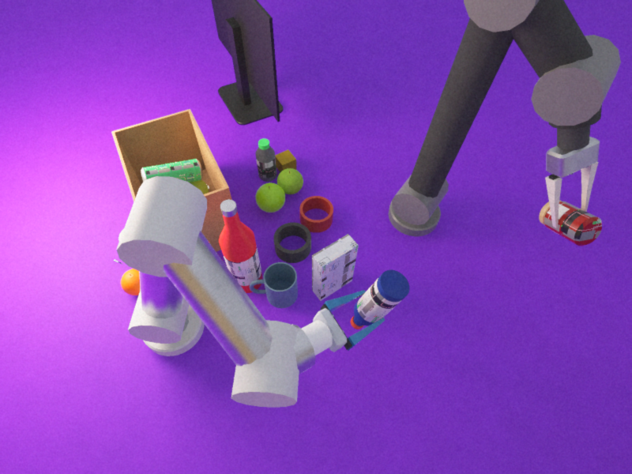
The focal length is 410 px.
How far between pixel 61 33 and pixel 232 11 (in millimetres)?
918

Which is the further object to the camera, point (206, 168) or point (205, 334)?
point (206, 168)

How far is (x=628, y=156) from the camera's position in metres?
1.305

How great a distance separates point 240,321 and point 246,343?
3.6 cm

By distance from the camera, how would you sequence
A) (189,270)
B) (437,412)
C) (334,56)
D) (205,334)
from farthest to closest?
(334,56) → (205,334) → (437,412) → (189,270)

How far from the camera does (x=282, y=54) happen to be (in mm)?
1595

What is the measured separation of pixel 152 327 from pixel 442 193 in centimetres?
74.9

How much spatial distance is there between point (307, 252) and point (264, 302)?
171 mm

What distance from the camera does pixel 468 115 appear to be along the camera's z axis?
0.807 metres

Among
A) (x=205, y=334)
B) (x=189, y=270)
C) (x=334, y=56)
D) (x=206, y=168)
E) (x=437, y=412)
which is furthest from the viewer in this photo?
(x=334, y=56)

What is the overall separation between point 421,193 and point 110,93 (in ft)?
3.764

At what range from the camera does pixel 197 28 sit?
1.692 m

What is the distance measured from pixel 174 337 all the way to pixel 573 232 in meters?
0.842

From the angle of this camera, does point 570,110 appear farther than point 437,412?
No

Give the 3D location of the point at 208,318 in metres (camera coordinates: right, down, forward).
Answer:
(-0.164, 0.124, 0.626)

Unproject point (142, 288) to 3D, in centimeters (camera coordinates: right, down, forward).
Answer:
(-31.2, 9.3, 74.1)

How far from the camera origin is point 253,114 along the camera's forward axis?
1379 millimetres

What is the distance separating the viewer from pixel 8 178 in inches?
48.10

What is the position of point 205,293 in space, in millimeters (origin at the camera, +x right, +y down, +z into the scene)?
(-164, 84, 611)

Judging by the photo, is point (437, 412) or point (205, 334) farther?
point (205, 334)

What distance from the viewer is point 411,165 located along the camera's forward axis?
1.271 meters

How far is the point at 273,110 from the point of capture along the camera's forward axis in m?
1.223

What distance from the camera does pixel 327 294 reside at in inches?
39.59
